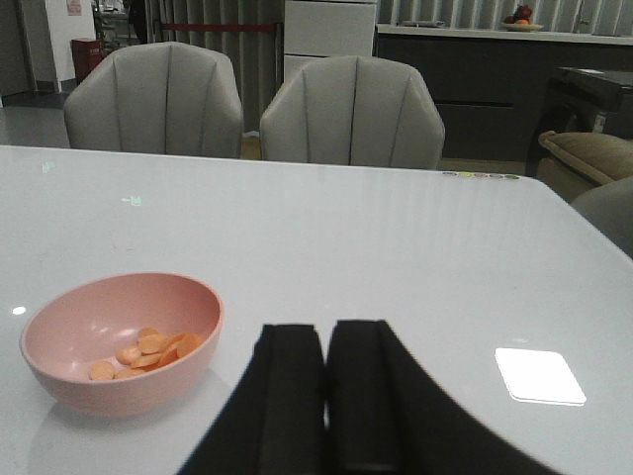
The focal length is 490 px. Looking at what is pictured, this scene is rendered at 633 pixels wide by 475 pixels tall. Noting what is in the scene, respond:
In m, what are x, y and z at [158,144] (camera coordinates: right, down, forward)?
(-0.442, -0.230, 1.395)

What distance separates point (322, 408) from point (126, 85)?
1.421m

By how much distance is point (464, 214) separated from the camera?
715 mm

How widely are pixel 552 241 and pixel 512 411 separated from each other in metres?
0.342

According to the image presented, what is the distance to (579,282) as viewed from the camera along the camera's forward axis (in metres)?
0.547

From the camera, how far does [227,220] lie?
2.160ft

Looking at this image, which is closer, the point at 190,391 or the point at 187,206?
the point at 190,391

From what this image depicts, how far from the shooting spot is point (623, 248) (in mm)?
683

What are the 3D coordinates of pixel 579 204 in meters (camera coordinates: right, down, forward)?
(0.403, -0.033, 0.746)

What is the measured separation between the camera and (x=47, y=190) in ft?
2.398

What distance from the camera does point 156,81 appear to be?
136.3cm

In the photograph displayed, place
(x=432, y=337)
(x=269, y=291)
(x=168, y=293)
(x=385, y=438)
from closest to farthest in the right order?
(x=385, y=438)
(x=168, y=293)
(x=432, y=337)
(x=269, y=291)

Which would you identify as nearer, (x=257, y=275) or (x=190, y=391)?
(x=190, y=391)

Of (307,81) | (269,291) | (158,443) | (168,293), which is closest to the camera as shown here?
(158,443)

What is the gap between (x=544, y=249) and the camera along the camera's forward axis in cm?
61.7

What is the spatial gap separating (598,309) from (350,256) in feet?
0.859

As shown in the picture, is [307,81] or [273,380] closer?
[273,380]

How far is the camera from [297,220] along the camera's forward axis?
2.192 feet

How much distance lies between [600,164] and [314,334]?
146.3 cm

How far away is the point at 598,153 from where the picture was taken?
4.488 feet

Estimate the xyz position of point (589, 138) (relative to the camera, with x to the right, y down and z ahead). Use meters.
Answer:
(0.815, -0.259, 1.449)

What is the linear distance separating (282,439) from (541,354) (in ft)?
1.341

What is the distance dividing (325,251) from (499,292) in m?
0.198
